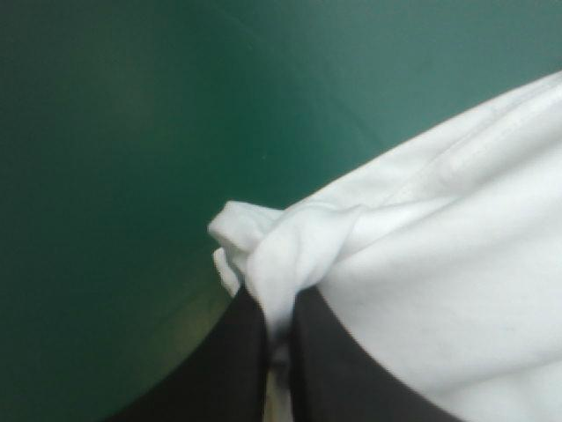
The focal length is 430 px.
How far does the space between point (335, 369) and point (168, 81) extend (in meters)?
0.149

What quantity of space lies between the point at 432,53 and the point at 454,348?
0.344 feet

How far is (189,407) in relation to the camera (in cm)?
6.2

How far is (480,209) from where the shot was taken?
0.141m

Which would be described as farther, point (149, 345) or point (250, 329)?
point (149, 345)

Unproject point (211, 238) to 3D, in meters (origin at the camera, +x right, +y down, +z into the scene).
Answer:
(-0.029, 0.011, 0.181)

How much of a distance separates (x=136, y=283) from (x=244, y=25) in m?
0.118

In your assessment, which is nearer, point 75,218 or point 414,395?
point 414,395

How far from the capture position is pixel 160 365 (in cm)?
18.8

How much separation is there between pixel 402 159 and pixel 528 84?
0.050 m

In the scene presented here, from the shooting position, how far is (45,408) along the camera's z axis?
0.202 meters

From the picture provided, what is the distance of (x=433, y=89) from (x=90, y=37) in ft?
0.492

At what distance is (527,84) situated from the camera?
153mm

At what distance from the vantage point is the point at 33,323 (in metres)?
0.202

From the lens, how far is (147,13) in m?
0.187

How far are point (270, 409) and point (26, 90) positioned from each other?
7.15 inches

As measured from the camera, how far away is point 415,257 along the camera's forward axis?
0.142 m

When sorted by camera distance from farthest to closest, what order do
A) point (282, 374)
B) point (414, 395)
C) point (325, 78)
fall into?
point (325, 78) > point (282, 374) > point (414, 395)

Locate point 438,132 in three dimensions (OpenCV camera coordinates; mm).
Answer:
(56, -28, 155)

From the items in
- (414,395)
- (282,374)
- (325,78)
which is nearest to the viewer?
(414,395)

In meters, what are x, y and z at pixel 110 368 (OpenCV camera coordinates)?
(-0.074, 0.068, 0.193)

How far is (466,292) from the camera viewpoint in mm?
143
